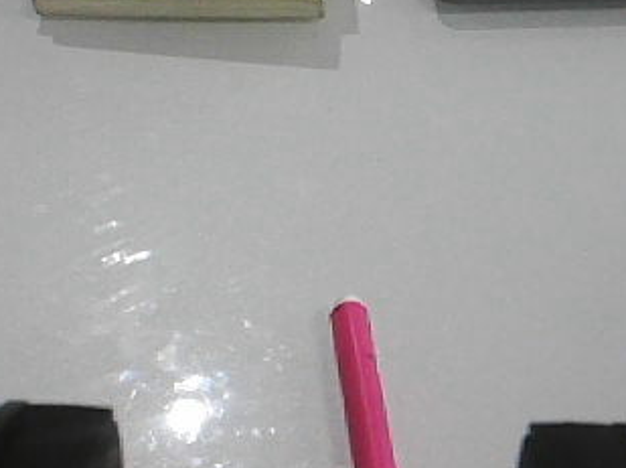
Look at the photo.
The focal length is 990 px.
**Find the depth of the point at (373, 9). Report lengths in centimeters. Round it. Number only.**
55

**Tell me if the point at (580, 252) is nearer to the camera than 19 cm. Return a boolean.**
false

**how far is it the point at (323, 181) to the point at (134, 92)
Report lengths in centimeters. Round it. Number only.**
11

